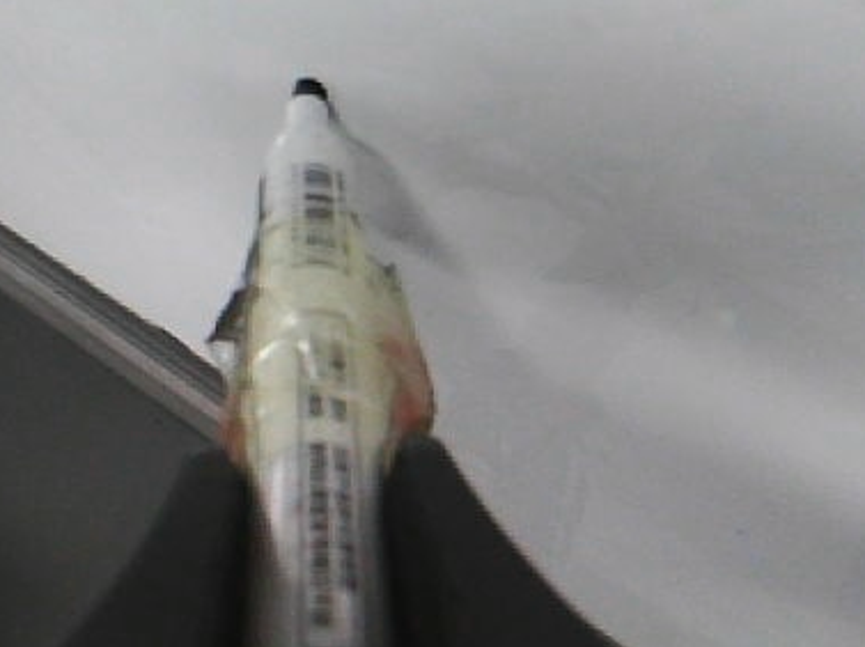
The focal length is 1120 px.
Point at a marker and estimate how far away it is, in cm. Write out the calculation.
Location: (317, 352)
Edges: (226, 444), (405, 435)
Size in pixels = √((405 − 226)² + (444 − 435)²) = 179 px
Actual size ≈ 1.9 cm
Distance from the camera = focal length × actual size / size in pixels = 1120 × 1.9 / 179 = 11.9 cm
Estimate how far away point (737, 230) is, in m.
0.145
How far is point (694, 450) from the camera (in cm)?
17.1
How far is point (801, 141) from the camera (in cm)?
13.3
